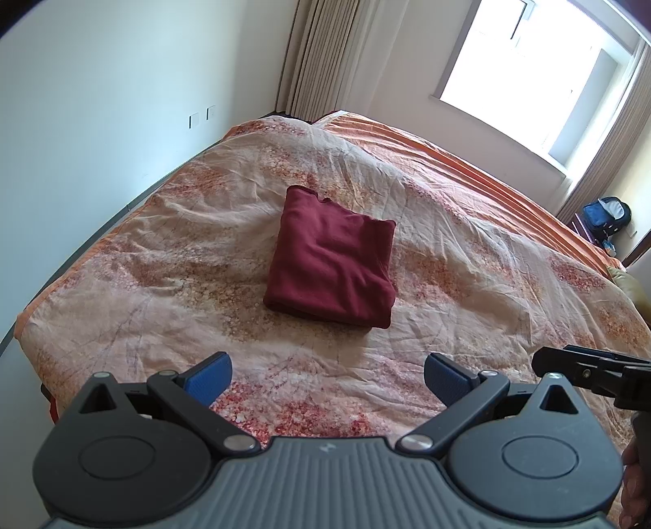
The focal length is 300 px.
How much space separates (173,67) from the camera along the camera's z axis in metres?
1.038

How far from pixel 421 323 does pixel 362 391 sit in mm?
196

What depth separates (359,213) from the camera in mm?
634

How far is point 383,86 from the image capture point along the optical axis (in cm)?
209.8

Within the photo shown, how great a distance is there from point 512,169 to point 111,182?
2.981m

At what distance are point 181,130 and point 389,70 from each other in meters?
1.705

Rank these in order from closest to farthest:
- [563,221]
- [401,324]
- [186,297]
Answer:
[186,297] → [401,324] → [563,221]

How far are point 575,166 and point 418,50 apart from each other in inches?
69.80

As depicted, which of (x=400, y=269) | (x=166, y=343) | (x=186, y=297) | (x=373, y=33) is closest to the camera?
(x=166, y=343)

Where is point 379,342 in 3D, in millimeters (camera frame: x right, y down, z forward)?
(90, 101, 511)

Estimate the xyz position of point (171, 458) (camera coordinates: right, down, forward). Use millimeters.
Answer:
(-33, 37, 50)

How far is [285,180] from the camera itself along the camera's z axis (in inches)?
24.01

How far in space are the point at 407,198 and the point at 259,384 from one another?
21.87 inches

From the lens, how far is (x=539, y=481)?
0.040 metres

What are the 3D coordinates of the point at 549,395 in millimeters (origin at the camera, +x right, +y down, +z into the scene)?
(72, 36, 74)

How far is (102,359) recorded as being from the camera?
1.061 ft

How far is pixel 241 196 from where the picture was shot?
55.4 cm

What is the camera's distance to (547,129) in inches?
77.76

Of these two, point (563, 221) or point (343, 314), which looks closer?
point (343, 314)

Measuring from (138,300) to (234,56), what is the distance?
178.5cm

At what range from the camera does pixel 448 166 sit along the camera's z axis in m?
1.255

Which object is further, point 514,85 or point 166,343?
point 514,85
